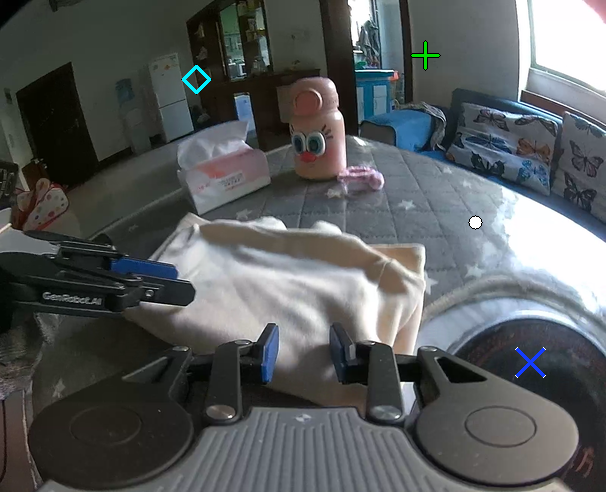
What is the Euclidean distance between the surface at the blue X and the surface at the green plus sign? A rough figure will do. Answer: About 2.1 m
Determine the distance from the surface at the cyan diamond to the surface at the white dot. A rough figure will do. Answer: About 4.9 m
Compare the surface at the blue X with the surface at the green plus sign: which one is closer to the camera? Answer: The surface at the blue X
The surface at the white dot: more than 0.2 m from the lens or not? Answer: Yes
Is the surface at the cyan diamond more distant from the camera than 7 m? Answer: No
